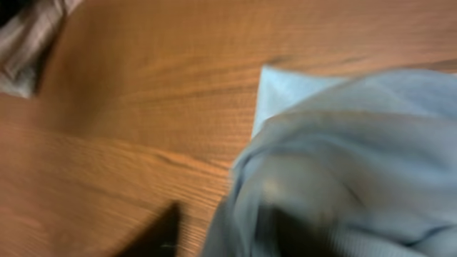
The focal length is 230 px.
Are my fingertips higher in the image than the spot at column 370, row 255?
Yes.
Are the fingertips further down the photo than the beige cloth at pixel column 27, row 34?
Yes.
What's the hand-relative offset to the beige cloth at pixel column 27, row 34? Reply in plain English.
The displacement from the fingertips to the beige cloth in the end-effector frame is 309 millimetres to the left, 55 millimetres up and 308 millimetres forward.
